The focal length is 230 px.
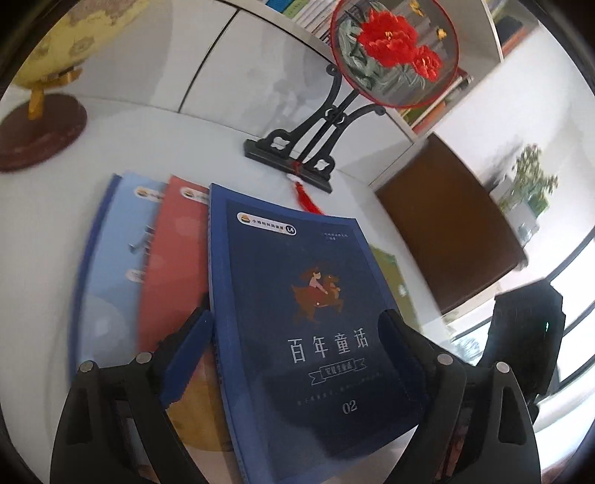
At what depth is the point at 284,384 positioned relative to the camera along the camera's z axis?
11.3cm

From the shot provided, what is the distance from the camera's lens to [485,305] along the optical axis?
1245mm

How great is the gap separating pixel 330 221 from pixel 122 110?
29.7cm

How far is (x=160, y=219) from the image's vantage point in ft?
0.43

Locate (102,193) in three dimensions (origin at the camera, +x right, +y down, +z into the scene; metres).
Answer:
(-0.153, -0.044, 0.129)

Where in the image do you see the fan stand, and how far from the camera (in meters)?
(288, 158), 0.317 meters

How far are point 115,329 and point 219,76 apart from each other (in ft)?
1.03

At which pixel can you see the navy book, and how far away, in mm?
(312, 320), 151 mm

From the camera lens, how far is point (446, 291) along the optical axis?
0.42 metres

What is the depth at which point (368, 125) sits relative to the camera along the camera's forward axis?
1.291ft

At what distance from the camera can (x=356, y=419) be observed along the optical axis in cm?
11.4

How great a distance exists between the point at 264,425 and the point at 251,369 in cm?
3.3

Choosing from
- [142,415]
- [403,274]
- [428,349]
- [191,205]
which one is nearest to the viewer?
[142,415]

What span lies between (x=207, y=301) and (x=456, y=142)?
2.420 ft

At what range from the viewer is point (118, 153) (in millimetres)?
156

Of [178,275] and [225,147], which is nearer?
[178,275]

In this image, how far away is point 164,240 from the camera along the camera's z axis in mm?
125

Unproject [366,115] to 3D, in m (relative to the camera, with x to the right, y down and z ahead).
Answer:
(0.136, -0.254, 0.370)

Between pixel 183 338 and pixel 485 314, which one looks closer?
pixel 183 338
